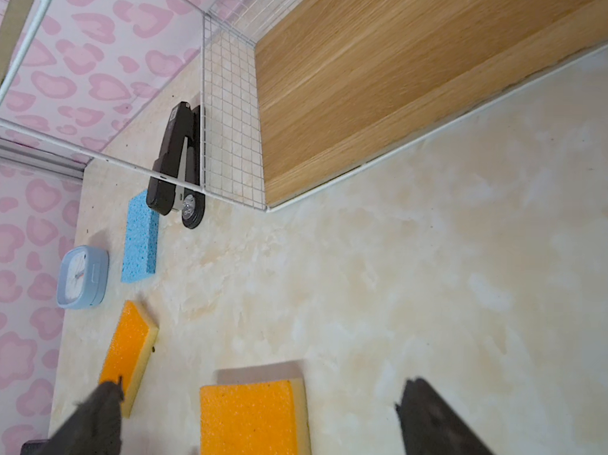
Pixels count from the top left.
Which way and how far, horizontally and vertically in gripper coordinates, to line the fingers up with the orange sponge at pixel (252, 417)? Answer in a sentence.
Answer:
Aligning the claw with the orange sponge at pixel (252, 417) in the gripper frame takes 0.1 in to the left and 8.5 in down.
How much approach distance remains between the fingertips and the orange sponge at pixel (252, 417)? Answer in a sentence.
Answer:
The approach depth from the fingertips to the orange sponge at pixel (252, 417) is about 5.6 in.
